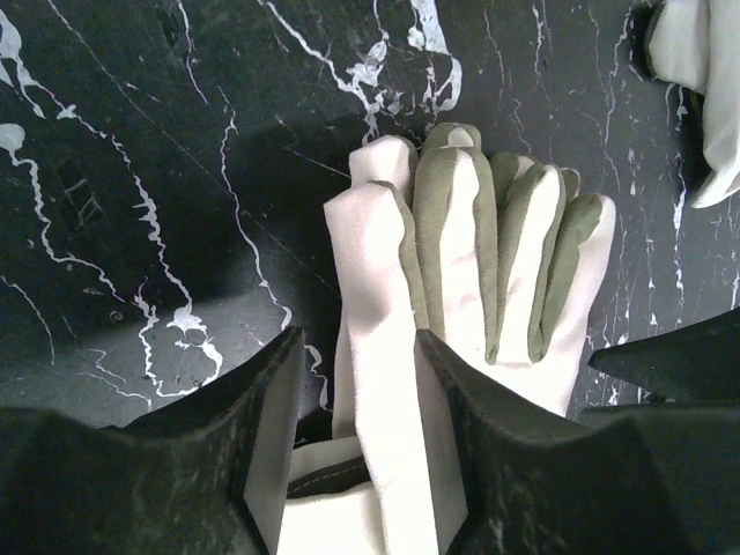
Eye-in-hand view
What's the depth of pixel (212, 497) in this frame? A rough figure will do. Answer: 6 cm
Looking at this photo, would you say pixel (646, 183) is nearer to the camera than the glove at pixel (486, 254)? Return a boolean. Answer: false
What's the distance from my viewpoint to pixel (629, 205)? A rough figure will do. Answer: 28 cm
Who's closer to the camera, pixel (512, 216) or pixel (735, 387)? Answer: pixel (512, 216)
